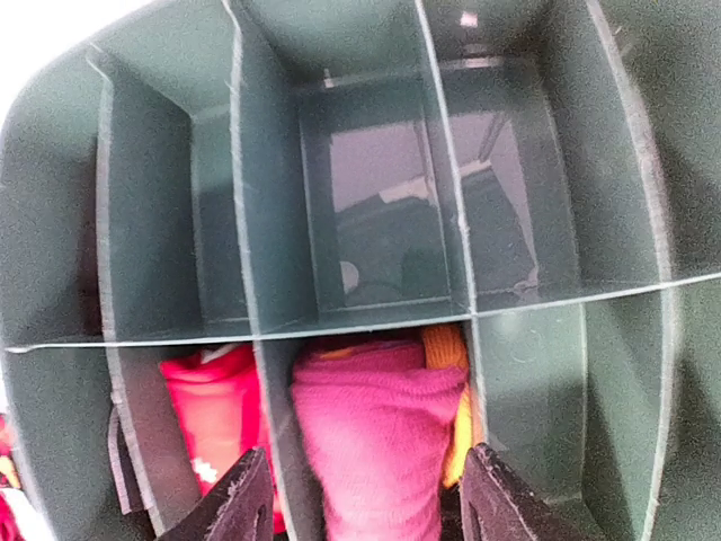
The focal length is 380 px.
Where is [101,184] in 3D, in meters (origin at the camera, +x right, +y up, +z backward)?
(-0.103, 0.033, -0.125)

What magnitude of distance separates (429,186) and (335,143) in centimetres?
4.9

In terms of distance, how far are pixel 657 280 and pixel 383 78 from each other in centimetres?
14.9

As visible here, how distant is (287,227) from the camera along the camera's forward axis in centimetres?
14.9

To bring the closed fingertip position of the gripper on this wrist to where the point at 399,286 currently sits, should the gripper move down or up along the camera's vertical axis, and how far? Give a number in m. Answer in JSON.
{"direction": "up", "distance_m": 0.044}

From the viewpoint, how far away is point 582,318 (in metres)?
0.16

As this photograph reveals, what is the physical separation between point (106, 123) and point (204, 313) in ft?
0.34

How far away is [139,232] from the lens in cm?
14.2

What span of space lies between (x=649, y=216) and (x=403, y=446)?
0.11 metres

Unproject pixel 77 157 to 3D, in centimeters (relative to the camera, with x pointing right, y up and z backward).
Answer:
(-15.6, 6.1, -16.4)

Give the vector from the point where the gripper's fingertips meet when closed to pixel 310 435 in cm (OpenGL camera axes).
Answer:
(-1.8, -0.2, -2.3)

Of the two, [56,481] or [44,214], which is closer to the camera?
[56,481]

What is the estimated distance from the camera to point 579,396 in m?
0.16

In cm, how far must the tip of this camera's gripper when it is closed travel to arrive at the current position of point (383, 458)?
1.8

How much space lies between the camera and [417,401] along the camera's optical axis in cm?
11.2

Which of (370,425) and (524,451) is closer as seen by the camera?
(370,425)

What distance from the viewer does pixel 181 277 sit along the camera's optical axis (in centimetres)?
16.8

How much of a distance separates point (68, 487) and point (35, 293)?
3.65 inches

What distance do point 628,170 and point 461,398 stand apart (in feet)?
0.32

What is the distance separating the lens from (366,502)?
10.9 cm

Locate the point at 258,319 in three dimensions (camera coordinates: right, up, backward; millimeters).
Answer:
(-31, -15, -111)

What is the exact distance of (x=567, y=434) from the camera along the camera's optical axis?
15.6 cm

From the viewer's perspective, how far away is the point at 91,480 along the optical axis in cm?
13.7

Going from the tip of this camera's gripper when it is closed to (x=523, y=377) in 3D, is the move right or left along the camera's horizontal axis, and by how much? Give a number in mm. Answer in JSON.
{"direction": "right", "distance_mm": 72}

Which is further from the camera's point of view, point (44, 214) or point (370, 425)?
point (44, 214)
